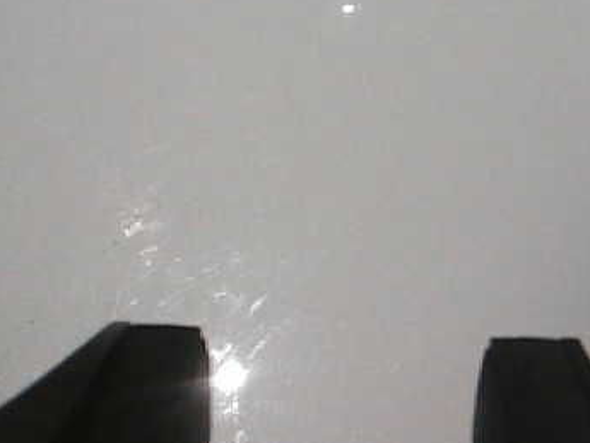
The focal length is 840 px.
lens-to-surface at column 166, row 135 distance: 461 millimetres.
estimated depth of the surface at column 531, row 86: 463 millimetres.
the surface at column 79, row 329 depth estimate: 384 millimetres.
